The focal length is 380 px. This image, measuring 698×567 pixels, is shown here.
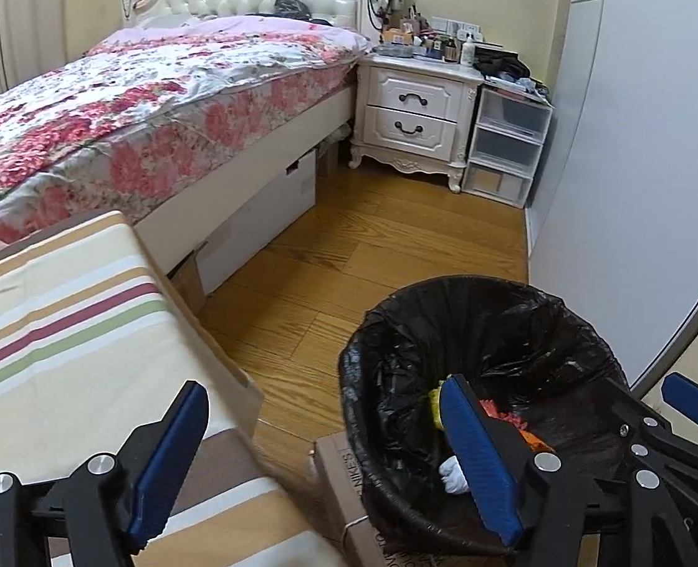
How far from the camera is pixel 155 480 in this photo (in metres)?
0.069

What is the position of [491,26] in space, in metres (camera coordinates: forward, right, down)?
(1.501, 0.735, -1.279)

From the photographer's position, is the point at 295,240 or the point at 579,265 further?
the point at 295,240

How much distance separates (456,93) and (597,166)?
0.840 metres

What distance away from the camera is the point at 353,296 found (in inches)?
45.55

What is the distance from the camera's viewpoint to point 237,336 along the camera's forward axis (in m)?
1.011

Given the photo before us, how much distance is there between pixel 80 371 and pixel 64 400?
0.021 meters

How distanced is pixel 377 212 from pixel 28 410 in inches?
56.91

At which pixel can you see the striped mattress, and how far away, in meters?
(69, 344), 0.192 meters

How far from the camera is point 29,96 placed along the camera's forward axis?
841 mm

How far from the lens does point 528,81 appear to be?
1.343 metres

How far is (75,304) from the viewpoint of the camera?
0.711 ft

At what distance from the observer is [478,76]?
4.528ft

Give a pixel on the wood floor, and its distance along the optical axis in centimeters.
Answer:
(368, 250), 133.4 centimeters

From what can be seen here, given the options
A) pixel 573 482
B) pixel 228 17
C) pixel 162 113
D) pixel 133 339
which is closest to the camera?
pixel 573 482

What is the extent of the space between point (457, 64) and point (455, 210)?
69.6 centimetres

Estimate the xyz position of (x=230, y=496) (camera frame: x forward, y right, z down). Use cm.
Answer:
(14.4, -5.1, 9.4)

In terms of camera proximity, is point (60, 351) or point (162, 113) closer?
point (60, 351)

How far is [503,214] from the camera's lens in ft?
5.278
